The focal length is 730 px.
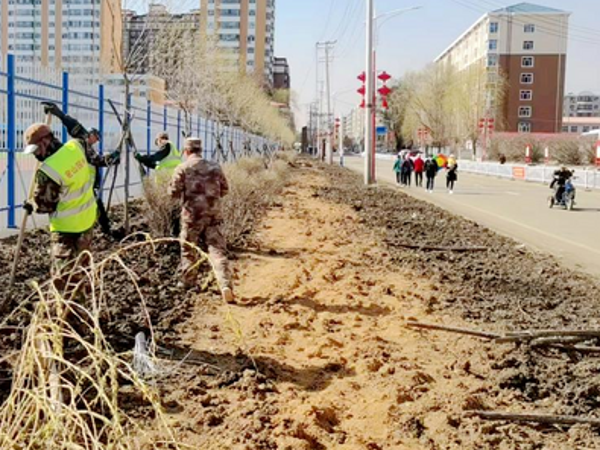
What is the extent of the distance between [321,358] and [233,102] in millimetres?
31342

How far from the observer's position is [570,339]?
6.37 metres

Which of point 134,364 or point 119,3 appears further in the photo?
point 119,3

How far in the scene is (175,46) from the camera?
21.9 m

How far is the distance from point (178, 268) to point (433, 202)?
1532cm

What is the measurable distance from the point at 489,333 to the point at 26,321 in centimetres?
371

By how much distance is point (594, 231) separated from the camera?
1618cm

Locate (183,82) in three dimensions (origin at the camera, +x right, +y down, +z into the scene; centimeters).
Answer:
(-393, -478, 2402)

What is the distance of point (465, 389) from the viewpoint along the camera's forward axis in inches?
193

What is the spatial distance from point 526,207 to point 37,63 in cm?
1569

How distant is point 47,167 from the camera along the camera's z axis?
17.3 feet

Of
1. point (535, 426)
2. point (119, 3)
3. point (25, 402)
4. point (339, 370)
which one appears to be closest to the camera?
point (25, 402)

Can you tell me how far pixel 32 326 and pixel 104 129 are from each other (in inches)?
480

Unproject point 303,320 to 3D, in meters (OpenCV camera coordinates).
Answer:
(0.01, 0.85, 6.61)

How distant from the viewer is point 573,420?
4.42 m

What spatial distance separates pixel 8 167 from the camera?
32.3 ft

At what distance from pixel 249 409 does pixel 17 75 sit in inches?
292

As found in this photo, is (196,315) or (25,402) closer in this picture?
(25,402)

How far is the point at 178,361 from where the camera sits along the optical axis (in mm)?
4916

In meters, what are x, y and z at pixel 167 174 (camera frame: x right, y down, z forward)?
(-2.34, -0.90, 12.69)

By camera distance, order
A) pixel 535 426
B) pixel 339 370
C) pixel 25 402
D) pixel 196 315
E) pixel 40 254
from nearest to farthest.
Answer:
pixel 25 402
pixel 535 426
pixel 339 370
pixel 196 315
pixel 40 254

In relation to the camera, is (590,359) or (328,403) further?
(590,359)

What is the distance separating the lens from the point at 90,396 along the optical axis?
428 centimetres
